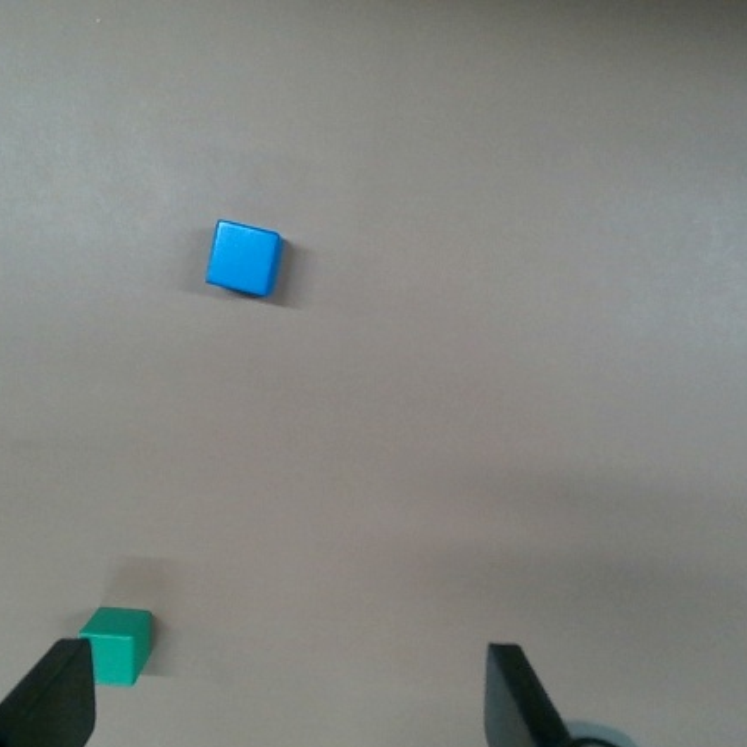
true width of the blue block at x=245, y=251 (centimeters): 5.2
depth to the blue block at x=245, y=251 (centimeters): 51.7
